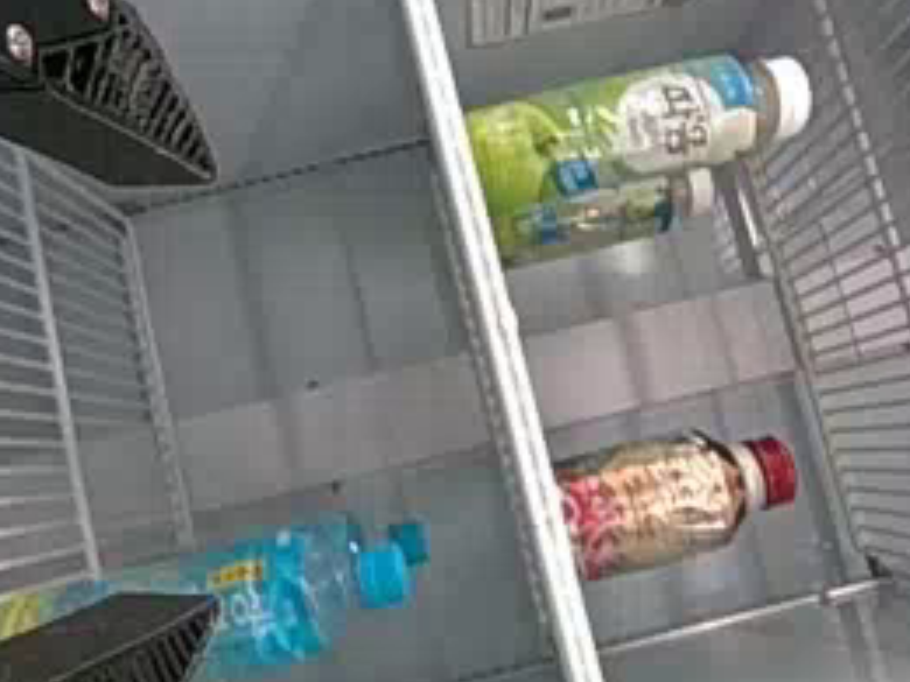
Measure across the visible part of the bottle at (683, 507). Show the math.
Physical size ≈ 6.0 cm
Endpoints: (668, 439), (694, 555)
Size in the image = √((694 − 668)² + (555 − 439)²) = 119 px
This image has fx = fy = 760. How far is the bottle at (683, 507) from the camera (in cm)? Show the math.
Distance = focal length × physical size / size in the image = 760 × 6.0 / 119 = 38.3 cm
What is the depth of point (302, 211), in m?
0.699
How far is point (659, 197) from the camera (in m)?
0.520
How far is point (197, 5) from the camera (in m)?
0.425
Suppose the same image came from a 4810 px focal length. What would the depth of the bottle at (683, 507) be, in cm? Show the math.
Distance = focal length × physical size / size in the image = 4810 × 6.0 / 119 = 242.5 cm
